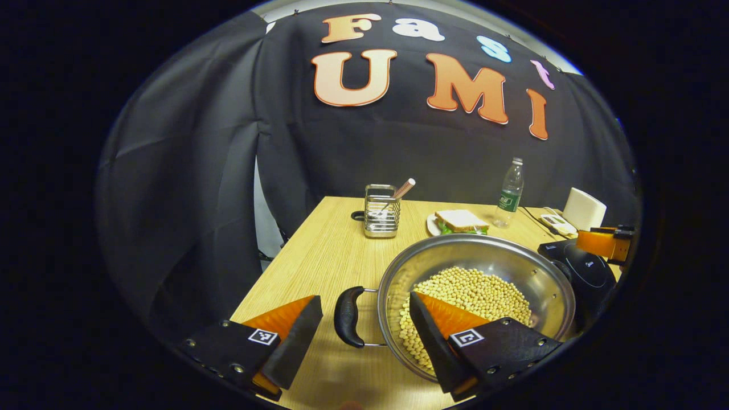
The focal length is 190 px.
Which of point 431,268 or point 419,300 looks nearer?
point 419,300

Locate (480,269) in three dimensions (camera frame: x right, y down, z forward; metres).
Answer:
(0.202, 0.121, 0.253)

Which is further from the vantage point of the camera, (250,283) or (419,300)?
(250,283)

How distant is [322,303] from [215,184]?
1.718ft

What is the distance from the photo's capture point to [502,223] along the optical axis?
0.425 metres

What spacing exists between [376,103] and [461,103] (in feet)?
1.050

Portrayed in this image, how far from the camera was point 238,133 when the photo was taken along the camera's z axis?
1.549 feet

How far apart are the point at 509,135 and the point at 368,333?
0.847 m

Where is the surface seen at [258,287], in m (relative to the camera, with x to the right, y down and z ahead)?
(-0.159, 0.135, 0.215)

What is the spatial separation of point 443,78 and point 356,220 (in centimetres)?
64.5

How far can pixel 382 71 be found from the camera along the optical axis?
0.465m

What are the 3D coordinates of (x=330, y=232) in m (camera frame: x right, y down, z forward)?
(-0.074, 0.060, 0.388)

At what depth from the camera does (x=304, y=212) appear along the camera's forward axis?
780 mm

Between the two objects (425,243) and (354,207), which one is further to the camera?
(354,207)

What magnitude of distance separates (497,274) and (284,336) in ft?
1.062

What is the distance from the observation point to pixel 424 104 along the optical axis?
0.524 meters

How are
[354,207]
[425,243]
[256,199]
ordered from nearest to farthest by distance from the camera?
[425,243]
[354,207]
[256,199]

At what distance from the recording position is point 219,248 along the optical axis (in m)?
0.445

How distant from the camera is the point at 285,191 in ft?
2.240

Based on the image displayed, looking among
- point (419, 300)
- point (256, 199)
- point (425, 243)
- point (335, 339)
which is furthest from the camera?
point (256, 199)

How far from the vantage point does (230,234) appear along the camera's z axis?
1.606 feet

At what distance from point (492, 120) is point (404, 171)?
0.456 m

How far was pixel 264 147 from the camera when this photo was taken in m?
0.581
